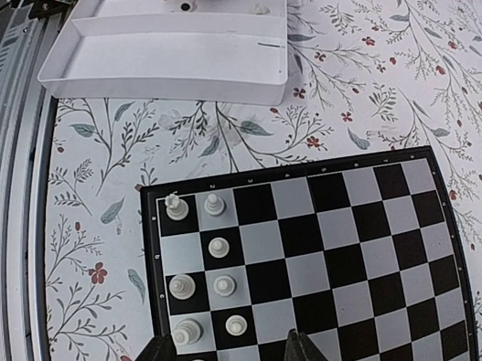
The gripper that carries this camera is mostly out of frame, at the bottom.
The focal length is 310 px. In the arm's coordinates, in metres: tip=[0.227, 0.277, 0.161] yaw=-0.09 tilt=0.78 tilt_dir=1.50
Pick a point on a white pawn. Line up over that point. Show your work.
White pawn: at (181, 286)
Going straight down, the gripper lands at: (232, 319)
Offset right in the picture ≈ -0.037 m
Offset up in the picture ≈ 0.026 m
Picture right, in the arm's axes = (cos(yaw), sin(yaw)) = (cos(-0.09), sin(-0.09)) = (0.996, -0.090)
Picture up, in the arm's axes = (-sin(yaw), cos(yaw)) = (0.090, 0.996)
Move = offset right * picture right + offset up * picture up = -0.037 * (0.996, -0.090) + 0.026 * (0.090, 0.996) = (-0.035, 0.029) m
Goal = tip + move = (0.227, 0.277) + (-0.035, 0.029) = (0.192, 0.306) m
Length of the move = sqrt((-0.035)^2 + 0.029^2) = 0.045 m
Lined up to begin with (within 0.02 m)? 0.045 >= 0.02, so no
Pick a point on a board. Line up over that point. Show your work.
Board: at (346, 255)
Going straight down, the gripper lands at: (232, 319)
Offset right in the picture ≈ 0.092 m
Offset up in the picture ≈ 0.045 m
Picture right, in the arm's axes = (cos(yaw), sin(yaw)) = (cos(-0.09), sin(-0.09)) = (0.996, -0.090)
Picture up, in the arm's axes = (-sin(yaw), cos(yaw)) = (0.090, 0.996)
Move = offset right * picture right + offset up * picture up = 0.092 * (0.996, -0.090) + 0.045 * (0.090, 0.996) = (0.096, 0.037) m
Goal = tip + move = (0.227, 0.277) + (0.096, 0.037) = (0.323, 0.314) m
Length of the move = sqrt(0.096^2 + 0.037^2) = 0.103 m
Lined up to begin with (within 0.02 m)? 0.103 >= 0.02, so no
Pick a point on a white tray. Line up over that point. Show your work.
White tray: at (128, 44)
Going straight down, the gripper lands at: (232, 319)
Offset right in the picture ≈ -0.117 m
Offset up in the picture ≈ 0.297 m
Picture right, in the arm's axes = (cos(yaw), sin(yaw)) = (cos(-0.09), sin(-0.09)) = (0.996, -0.090)
Picture up, in the arm's axes = (-sin(yaw), cos(yaw)) = (0.090, 0.996)
Move = offset right * picture right + offset up * picture up = -0.117 * (0.996, -0.090) + 0.297 * (0.090, 0.996) = (-0.090, 0.306) m
Goal = tip + move = (0.227, 0.277) + (-0.090, 0.306) = (0.137, 0.583) m
Length of the move = sqrt((-0.090)^2 + 0.306^2) = 0.319 m
Lined up to begin with (within 0.02 m)? 0.319 >= 0.02, so no
